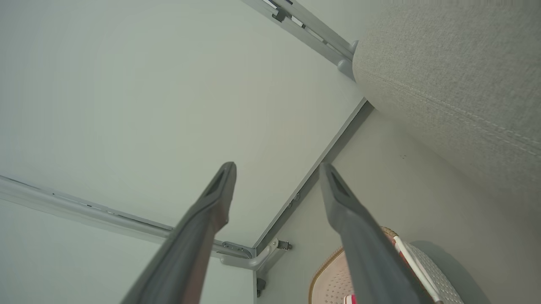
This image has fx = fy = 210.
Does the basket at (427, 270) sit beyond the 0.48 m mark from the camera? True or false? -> false
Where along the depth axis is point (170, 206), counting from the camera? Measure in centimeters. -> Maybe 90.7 cm.
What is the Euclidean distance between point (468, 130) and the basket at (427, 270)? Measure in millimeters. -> About 262 mm, straight-line.
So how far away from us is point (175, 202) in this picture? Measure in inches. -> I'd say 35.4 in.
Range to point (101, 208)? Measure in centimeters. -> It's 86.6 cm away.
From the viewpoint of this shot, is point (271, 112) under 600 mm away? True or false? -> false
